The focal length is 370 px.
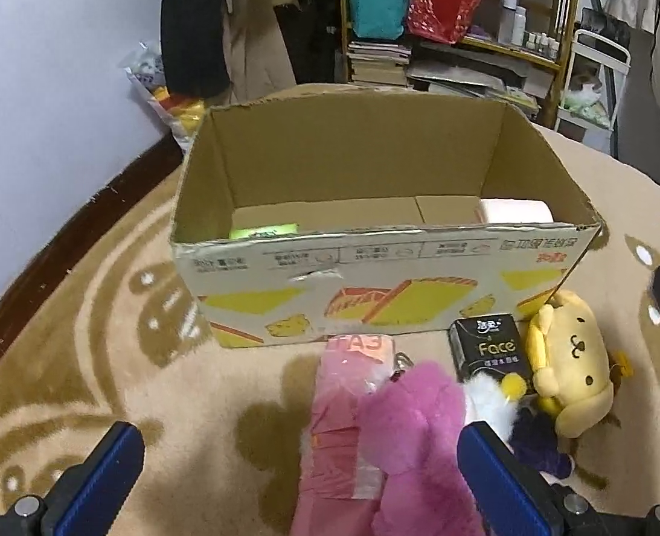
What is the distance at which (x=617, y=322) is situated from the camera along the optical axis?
0.857 feet

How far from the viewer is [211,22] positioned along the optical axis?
849 mm

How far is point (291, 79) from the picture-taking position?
108.7 cm

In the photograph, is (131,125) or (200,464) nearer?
(200,464)

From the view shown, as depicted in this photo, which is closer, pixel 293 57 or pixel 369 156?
pixel 369 156

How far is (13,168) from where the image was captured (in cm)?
70.0

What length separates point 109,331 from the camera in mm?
268

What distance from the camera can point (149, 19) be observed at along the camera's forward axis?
3.007 ft

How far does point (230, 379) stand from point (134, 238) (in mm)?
203

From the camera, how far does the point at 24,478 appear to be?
0.17 metres

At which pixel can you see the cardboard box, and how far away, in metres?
(367,280), 0.203 metres

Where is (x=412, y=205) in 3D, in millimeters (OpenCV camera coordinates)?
(77, -59, 338)

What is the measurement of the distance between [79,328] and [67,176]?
900mm

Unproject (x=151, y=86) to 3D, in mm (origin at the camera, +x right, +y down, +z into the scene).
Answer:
(-521, -571, 943)

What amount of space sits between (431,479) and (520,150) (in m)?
0.25

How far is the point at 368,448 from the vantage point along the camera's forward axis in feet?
0.54

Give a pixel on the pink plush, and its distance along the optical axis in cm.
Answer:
[418, 467], 14.9 cm

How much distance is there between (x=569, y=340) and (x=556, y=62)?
3.595 feet
